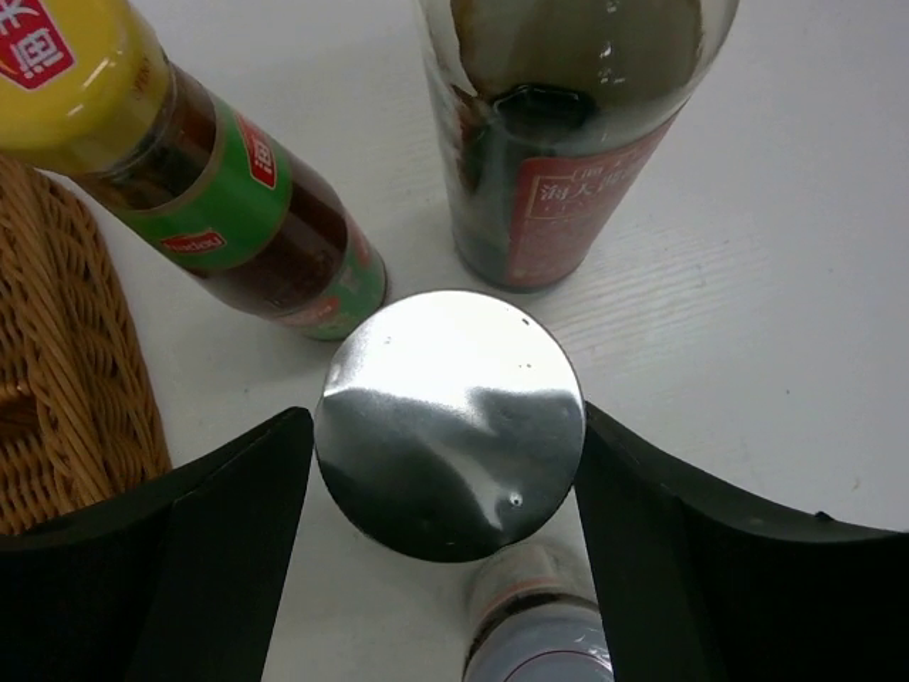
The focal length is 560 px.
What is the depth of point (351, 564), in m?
0.26
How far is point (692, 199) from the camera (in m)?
0.27
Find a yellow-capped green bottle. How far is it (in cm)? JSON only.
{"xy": [213, 186], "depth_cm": 11.8}
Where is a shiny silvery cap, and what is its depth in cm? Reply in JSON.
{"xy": [449, 424], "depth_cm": 10.8}
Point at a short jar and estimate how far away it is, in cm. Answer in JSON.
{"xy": [548, 641], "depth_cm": 16.1}
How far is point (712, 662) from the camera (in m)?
0.07
